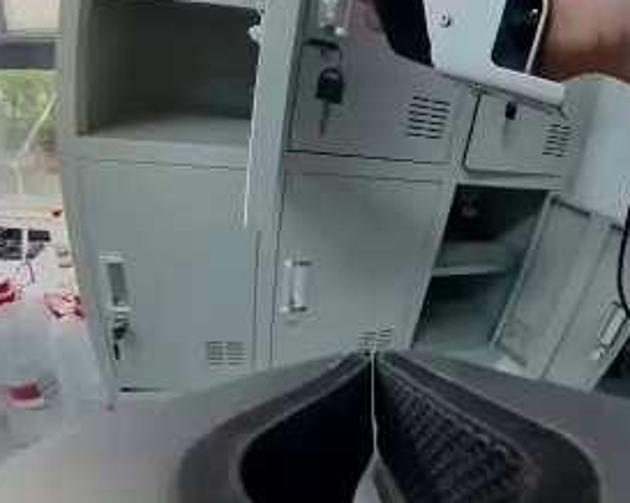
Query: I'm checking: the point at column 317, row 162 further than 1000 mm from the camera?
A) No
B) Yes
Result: A)
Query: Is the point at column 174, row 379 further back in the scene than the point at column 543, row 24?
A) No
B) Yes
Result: B)
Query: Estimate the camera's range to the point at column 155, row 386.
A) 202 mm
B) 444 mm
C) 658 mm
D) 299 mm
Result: C)
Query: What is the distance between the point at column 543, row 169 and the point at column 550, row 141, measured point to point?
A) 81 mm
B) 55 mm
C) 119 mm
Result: B)
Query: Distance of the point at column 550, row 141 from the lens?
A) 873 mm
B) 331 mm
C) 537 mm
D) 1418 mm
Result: C)
